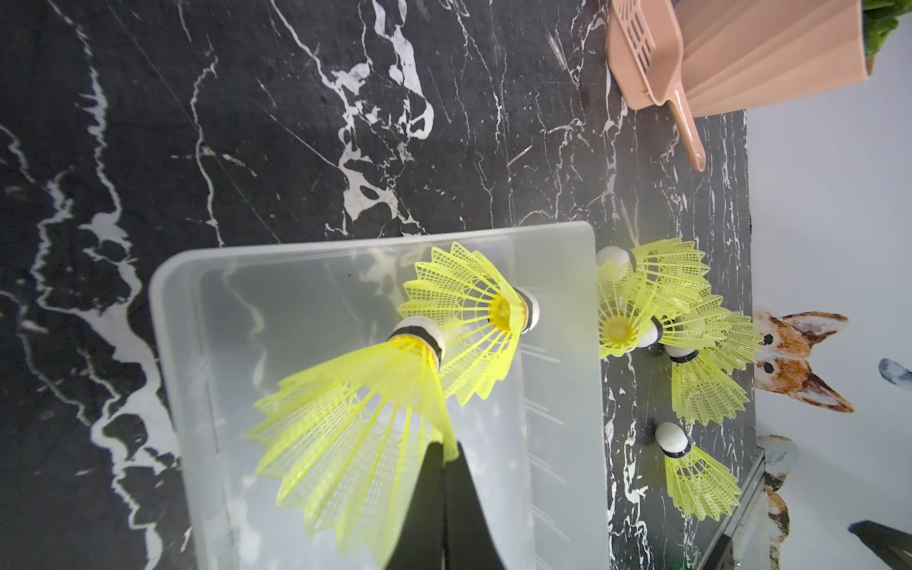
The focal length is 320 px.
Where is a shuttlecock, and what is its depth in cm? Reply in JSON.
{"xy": [704, 491], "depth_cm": 30.5}
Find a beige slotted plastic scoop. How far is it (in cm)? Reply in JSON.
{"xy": [644, 32], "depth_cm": 29.3}
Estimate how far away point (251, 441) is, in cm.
12.6
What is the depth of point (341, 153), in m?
0.146
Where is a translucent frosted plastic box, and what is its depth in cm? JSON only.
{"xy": [258, 311], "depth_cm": 12.9}
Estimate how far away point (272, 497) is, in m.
0.133
